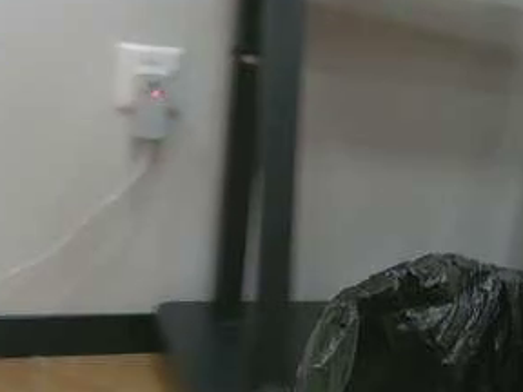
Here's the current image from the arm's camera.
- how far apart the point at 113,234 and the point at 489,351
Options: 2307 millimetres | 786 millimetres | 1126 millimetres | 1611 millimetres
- 786 millimetres
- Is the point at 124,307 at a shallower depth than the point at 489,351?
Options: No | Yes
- No
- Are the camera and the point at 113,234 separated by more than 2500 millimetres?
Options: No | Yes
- No
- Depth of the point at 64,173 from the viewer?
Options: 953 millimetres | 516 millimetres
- 953 millimetres
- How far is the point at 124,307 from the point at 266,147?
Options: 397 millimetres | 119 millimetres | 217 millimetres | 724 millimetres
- 397 millimetres
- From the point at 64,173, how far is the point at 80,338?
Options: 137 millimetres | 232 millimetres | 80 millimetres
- 232 millimetres
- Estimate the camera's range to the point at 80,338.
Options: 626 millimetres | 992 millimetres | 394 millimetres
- 992 millimetres
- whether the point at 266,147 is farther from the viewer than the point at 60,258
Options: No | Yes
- No
